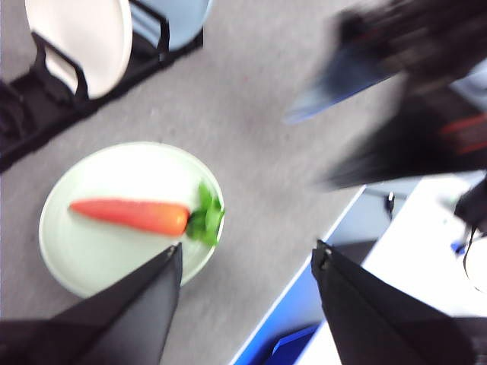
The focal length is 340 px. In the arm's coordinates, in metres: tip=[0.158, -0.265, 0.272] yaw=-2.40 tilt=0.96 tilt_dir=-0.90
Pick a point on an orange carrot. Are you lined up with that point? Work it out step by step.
Orange carrot: at (166, 218)
Spot straight below the gripper: (225, 355)
Offset right in the image ≈ -0.072 m
Offset up in the image ≈ 0.130 m
Image right, in the arm's axes = (cos(yaw), sin(yaw)) = (cos(-2.40), sin(-2.40)) = (-0.737, -0.675)
Image up, in the arm's axes = (-sin(yaw), cos(yaw)) = (0.675, -0.737)
Move = offset right × image right + offset up × image up = -0.072 × (-0.737, -0.675) + 0.130 × (0.675, -0.737) = (0.141, -0.047) m
New position = tip + move = (0.158, -0.265) + (0.141, -0.047) = (0.299, -0.312) m
Length of the move = √(0.141² + (-0.047)²) = 0.149 m
Lined up (within 0.02 m)? 0.149 ≥ 0.02, so no
